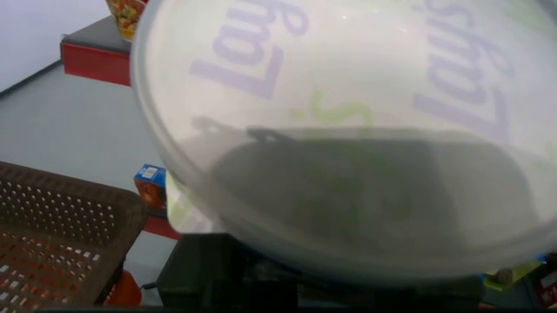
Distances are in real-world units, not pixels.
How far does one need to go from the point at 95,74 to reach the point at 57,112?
129.1cm

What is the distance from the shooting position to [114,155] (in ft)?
4.09

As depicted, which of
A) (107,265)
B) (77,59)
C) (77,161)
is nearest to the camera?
(107,265)

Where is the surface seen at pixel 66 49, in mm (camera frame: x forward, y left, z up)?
(378, 280, 144)

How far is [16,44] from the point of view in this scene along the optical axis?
1.40m

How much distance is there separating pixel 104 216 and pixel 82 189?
0.03m

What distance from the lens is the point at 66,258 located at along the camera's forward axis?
0.964 feet

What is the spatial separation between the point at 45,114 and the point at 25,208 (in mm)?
1379

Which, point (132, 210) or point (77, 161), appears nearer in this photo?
point (132, 210)

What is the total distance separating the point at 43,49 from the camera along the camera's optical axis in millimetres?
1519

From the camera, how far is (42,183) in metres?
0.27

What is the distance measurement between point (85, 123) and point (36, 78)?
0.45m

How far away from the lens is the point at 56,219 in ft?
0.96

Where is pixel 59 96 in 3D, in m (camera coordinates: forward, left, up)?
(1.442, 1.106, 0.314)

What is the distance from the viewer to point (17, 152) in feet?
3.90

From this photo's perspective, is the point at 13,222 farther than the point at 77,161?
No

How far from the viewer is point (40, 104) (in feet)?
4.54

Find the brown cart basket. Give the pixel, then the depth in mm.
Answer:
(61, 235), 303 mm
